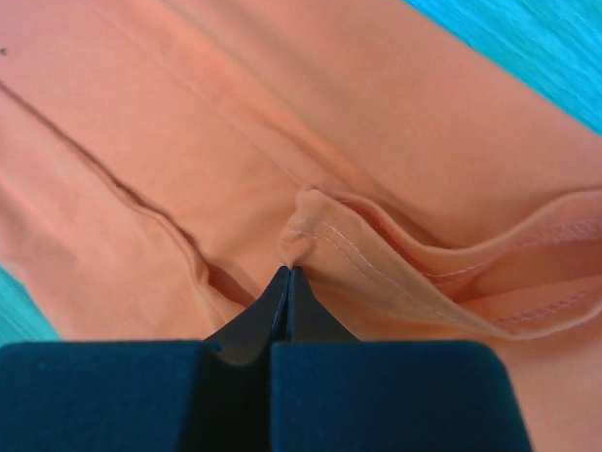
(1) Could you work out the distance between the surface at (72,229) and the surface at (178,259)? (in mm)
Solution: 71
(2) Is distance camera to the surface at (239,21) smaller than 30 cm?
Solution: yes
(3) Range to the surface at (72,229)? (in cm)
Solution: 21.3
